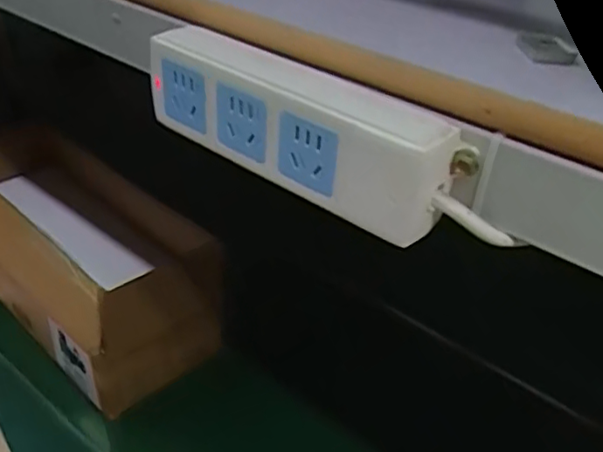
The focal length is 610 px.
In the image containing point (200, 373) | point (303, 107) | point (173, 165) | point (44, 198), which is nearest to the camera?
point (303, 107)

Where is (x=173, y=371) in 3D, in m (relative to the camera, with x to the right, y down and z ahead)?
(-0.189, 0.215, 0.897)

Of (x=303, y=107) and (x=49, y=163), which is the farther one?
(x=49, y=163)

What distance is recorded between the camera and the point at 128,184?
1081 millimetres

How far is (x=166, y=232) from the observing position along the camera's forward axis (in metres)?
1.238

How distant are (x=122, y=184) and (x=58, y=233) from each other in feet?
0.984

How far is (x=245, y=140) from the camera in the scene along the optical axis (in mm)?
299

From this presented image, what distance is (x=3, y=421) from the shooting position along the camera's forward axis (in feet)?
2.998

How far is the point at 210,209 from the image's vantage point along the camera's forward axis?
3.798 ft

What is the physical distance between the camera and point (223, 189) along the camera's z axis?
3.598 ft

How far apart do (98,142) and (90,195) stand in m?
0.237

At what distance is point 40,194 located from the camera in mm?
1167

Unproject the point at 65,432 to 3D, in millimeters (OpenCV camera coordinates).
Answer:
(-344, 301, 881)

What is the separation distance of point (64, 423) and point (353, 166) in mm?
795

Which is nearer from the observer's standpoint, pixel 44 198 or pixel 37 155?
pixel 37 155

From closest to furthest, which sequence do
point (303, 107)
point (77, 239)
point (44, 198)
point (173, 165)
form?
point (303, 107) < point (173, 165) < point (44, 198) < point (77, 239)

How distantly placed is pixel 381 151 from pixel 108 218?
1.044m

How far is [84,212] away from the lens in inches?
47.66

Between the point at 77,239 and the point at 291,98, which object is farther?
the point at 77,239

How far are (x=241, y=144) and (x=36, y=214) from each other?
105.5cm

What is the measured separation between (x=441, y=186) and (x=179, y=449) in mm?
796

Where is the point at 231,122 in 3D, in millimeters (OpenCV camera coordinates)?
(-35, -51, 299)

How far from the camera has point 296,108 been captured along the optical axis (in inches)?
10.55
